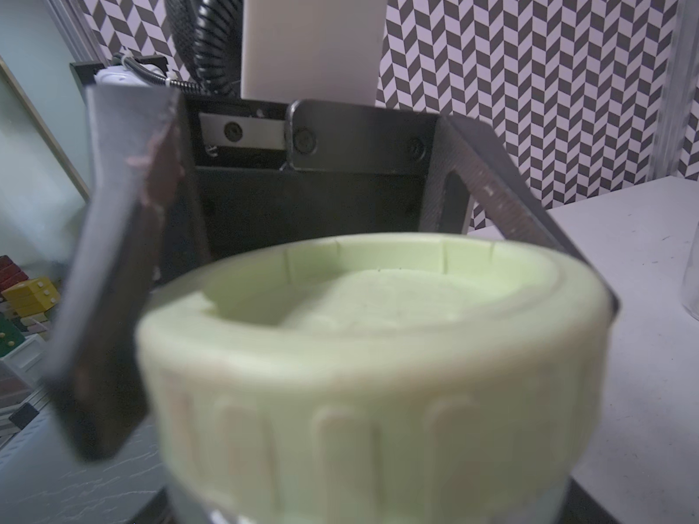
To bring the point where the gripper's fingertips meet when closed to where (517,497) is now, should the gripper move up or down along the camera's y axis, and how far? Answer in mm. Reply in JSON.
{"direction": "up", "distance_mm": 20}

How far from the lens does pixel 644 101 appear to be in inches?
22.18

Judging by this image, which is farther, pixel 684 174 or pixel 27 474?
pixel 684 174

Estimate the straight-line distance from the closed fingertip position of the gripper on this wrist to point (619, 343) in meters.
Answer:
0.354

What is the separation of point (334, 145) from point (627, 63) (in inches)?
27.67

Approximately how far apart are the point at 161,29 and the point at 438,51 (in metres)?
0.482

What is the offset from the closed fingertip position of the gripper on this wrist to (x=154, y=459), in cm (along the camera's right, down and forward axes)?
(-22.6, 16.5, 23.6)

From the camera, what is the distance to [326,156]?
0.105 metres

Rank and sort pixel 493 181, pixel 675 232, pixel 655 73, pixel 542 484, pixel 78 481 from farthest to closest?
pixel 655 73
pixel 675 232
pixel 78 481
pixel 493 181
pixel 542 484

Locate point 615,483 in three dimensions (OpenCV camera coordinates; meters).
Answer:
(0.188, 0.147, 0.214)

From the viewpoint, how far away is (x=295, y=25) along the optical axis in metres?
0.100

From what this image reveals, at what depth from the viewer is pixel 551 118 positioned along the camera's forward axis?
56.7 cm

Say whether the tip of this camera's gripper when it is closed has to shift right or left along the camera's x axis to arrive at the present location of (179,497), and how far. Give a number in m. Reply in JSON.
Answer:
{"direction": "left", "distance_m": 0.024}

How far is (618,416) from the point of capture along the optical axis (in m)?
0.251

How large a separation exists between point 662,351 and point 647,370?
0.104 feet

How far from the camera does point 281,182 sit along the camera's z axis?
0.103 meters

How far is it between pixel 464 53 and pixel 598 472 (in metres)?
0.556

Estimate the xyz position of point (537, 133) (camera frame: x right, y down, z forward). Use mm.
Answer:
(352, -226, 576)

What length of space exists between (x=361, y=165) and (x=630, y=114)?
2.382 feet

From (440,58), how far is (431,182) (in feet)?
1.675

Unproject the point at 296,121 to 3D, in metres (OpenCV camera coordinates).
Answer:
(-0.018, -0.044, 0.099)

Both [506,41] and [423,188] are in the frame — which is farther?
[506,41]

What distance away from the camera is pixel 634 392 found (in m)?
0.265

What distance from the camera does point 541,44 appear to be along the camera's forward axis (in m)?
0.514

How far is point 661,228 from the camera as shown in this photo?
47.0 cm

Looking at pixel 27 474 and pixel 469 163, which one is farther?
pixel 27 474

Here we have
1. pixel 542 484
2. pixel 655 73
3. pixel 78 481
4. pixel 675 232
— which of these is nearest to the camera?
pixel 542 484
